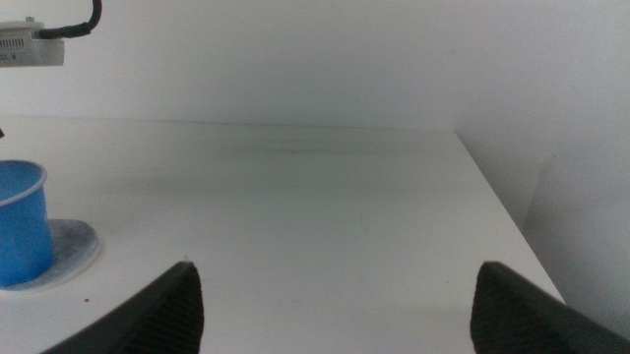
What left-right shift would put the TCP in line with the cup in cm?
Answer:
22.1 centimeters to the left
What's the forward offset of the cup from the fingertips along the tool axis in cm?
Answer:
19.1 centimeters
